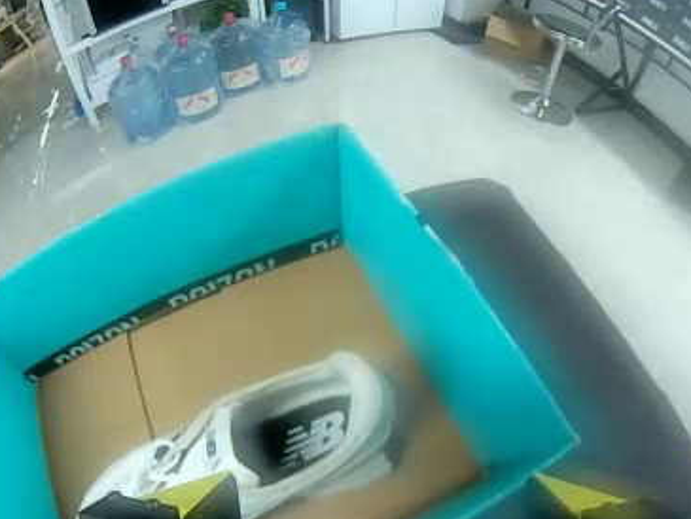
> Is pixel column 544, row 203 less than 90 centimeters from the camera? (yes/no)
no
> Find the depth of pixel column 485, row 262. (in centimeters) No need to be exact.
It's about 42 centimeters away.
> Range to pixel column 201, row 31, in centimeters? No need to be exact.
Estimated at 203 centimeters.
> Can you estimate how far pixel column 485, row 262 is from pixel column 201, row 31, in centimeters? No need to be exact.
Roughly 238 centimeters in a straight line.
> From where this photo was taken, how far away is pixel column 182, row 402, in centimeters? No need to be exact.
Approximately 33 centimeters.
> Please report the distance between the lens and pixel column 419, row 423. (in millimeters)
Estimated at 312 millimeters.
